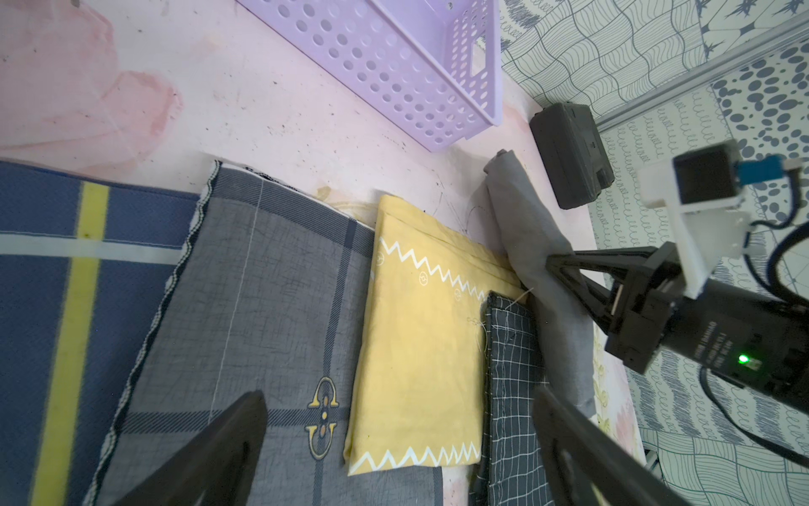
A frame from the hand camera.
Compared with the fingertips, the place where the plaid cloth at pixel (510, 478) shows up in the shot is lower.
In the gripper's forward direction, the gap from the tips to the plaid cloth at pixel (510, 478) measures 0.085 m.
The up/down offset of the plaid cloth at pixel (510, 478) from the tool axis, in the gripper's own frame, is 0.218 m down.
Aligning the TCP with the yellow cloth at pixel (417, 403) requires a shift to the right.
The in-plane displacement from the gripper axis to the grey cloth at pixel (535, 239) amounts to 0.149 m to the right and 0.047 m down.
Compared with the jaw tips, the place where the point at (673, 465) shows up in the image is lower.
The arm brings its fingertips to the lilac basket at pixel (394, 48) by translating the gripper 0.005 m to the left, 0.118 m up and 0.208 m forward.
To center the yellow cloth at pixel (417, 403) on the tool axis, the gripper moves 0.013 m to the right and 0.109 m down.
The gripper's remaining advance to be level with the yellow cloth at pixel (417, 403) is 0.080 m.
